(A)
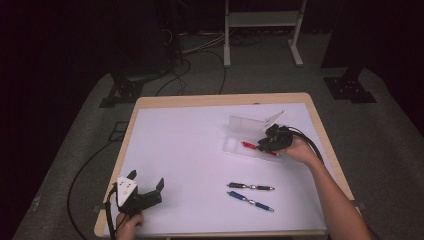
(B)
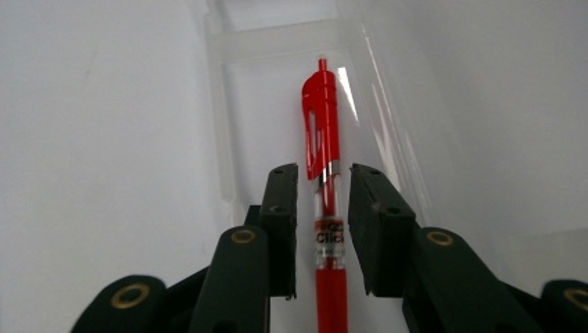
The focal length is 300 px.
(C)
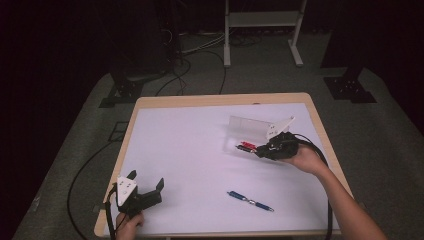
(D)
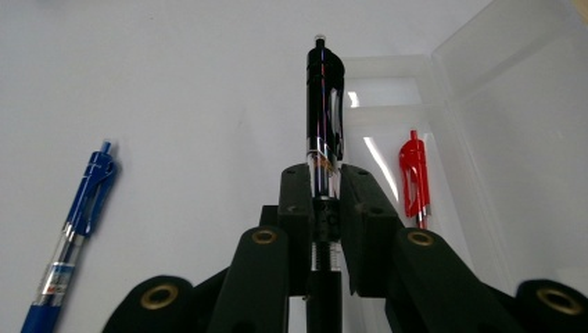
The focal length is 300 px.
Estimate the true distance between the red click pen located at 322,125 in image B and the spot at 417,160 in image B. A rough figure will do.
2in
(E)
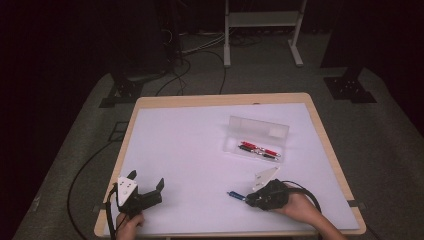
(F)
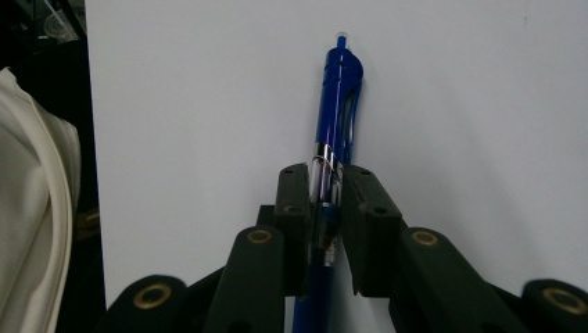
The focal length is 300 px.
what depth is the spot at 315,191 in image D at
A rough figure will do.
4in
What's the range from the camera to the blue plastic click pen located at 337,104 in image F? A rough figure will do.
5in
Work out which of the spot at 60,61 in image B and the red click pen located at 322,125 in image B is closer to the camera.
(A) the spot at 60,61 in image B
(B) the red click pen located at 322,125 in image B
B
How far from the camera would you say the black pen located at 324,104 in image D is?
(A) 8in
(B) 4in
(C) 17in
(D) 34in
B
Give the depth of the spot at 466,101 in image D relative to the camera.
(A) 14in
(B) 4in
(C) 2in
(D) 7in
D
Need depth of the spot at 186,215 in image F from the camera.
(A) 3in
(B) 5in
B
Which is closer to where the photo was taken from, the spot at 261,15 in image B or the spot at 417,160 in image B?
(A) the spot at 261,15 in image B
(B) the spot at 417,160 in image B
B
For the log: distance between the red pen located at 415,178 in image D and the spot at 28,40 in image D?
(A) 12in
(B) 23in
A
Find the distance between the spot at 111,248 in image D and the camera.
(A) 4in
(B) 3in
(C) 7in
C
